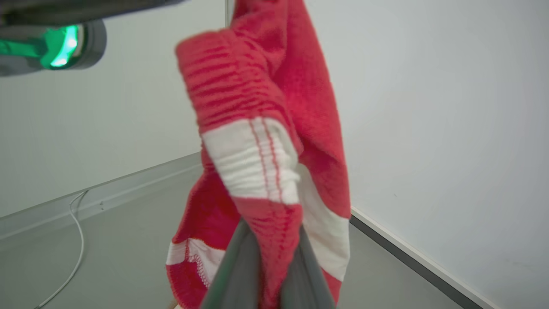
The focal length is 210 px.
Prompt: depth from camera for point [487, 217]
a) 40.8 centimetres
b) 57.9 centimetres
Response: a)

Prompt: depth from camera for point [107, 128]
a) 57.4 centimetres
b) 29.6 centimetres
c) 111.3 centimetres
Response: a)

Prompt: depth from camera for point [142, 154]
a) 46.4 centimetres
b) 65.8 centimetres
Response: b)

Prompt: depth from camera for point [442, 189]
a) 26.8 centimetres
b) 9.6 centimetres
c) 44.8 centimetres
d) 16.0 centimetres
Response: c)

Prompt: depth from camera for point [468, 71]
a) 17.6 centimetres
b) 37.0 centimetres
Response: b)

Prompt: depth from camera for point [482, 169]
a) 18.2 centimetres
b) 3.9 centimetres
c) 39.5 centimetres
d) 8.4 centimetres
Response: c)

